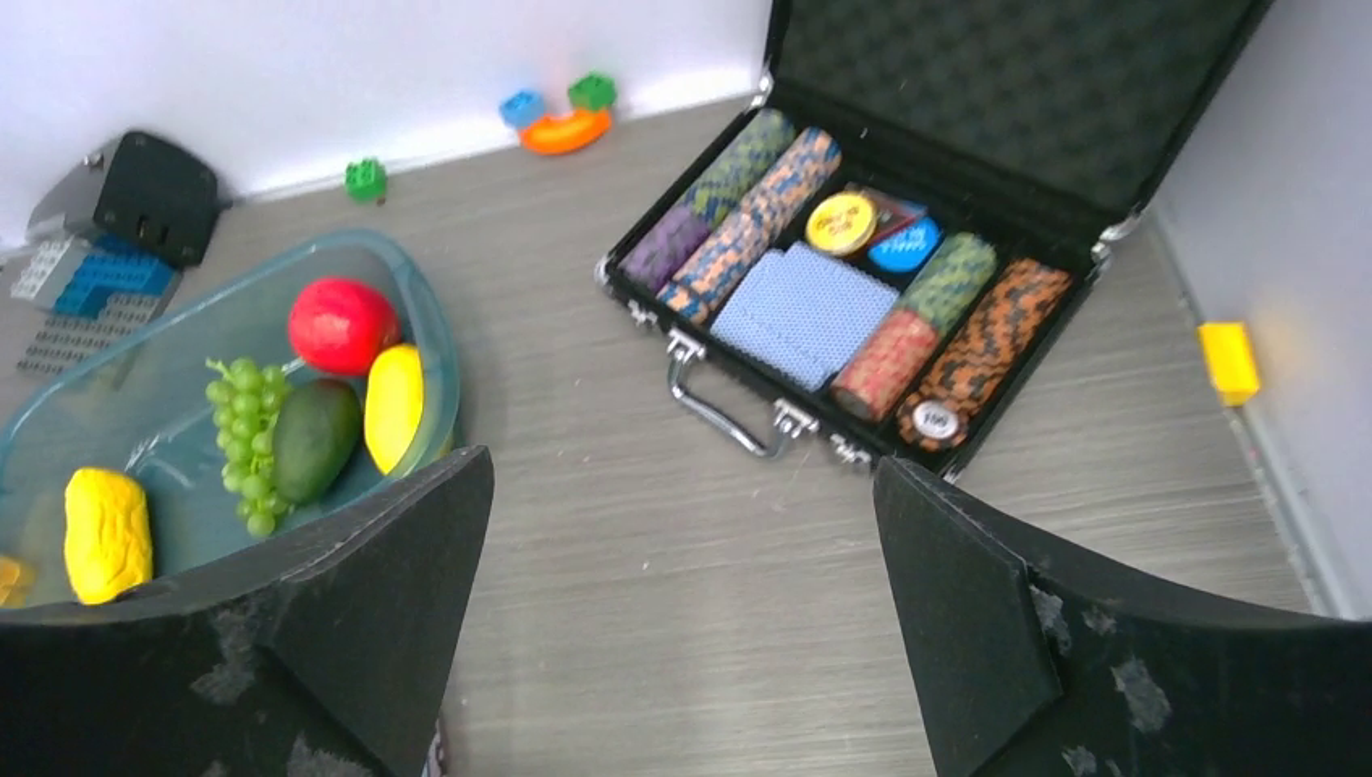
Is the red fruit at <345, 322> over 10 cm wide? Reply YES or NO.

NO

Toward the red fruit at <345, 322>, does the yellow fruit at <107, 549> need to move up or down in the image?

up

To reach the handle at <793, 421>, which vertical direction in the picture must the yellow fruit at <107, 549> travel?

up

